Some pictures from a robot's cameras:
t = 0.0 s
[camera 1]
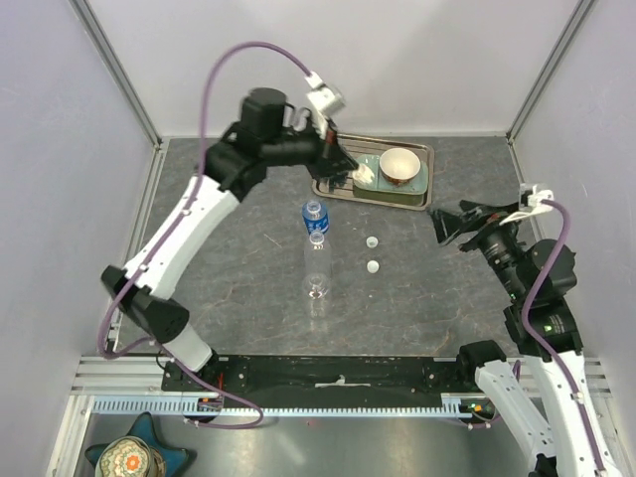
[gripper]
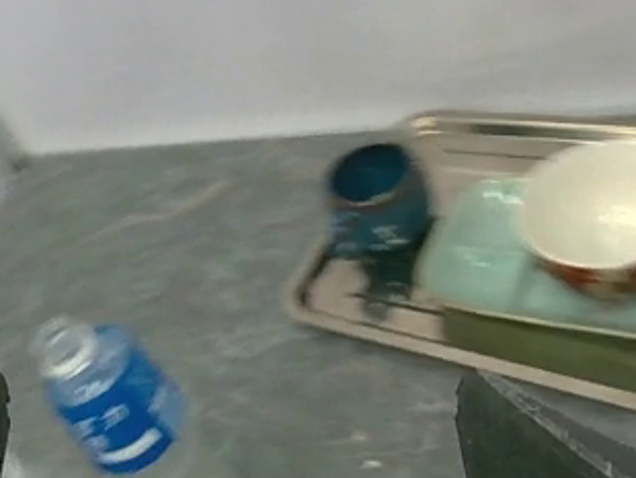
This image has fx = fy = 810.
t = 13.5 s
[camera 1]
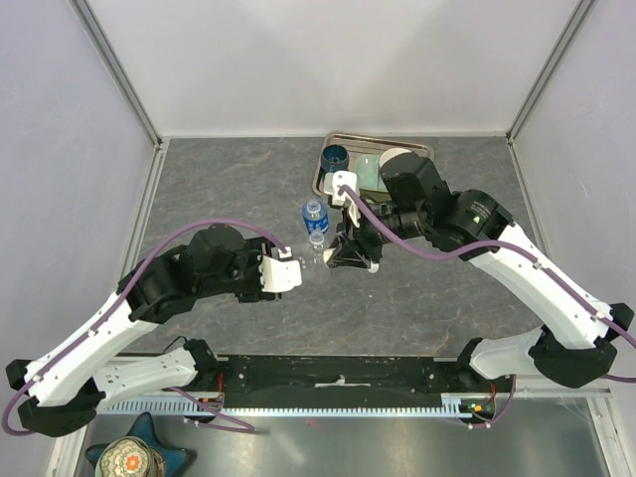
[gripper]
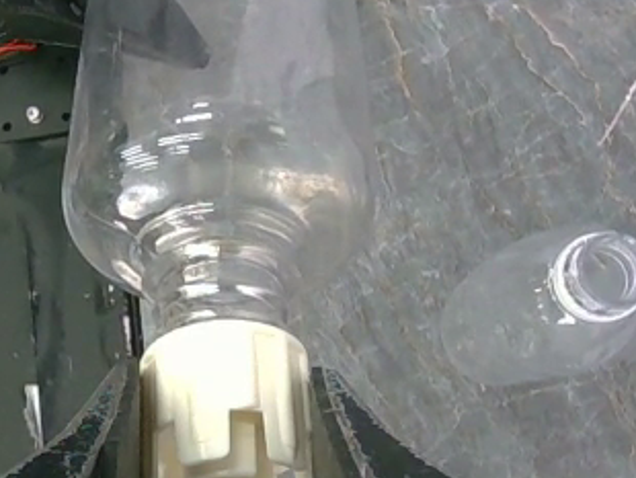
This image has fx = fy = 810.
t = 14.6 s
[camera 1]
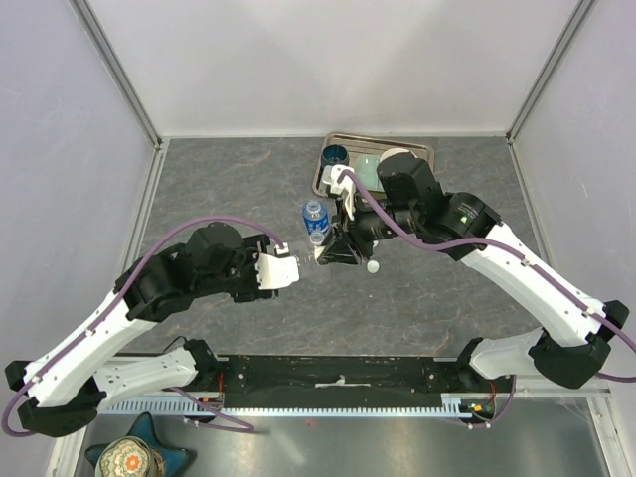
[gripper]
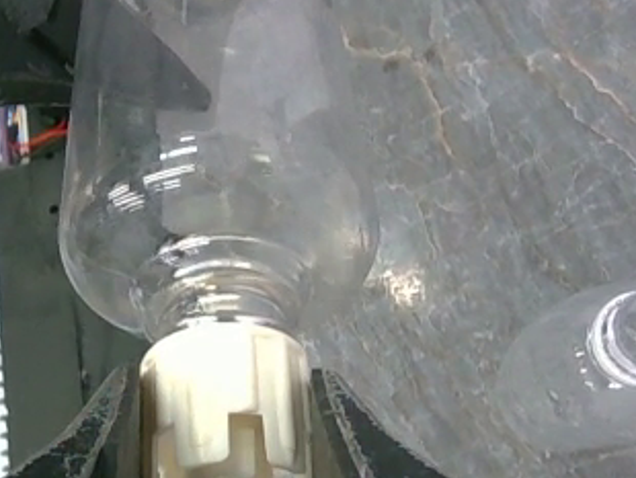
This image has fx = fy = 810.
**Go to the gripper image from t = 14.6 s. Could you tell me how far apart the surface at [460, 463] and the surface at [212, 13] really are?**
About 34.1 cm.

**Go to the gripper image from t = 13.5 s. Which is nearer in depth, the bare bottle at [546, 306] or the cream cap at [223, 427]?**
The cream cap.

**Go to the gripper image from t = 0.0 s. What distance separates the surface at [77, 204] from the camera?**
About 91.5 cm.

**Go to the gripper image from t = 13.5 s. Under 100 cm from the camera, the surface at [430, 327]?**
Yes.

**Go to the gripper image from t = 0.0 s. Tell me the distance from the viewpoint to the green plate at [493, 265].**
About 60.6 cm.

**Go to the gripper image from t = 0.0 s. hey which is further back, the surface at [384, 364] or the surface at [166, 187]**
The surface at [166, 187].

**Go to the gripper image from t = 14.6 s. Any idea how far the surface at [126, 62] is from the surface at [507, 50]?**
About 39.2 cm.

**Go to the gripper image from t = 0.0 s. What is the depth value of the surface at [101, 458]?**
About 44.9 cm.

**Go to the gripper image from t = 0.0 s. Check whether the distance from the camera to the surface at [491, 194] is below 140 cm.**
Yes.

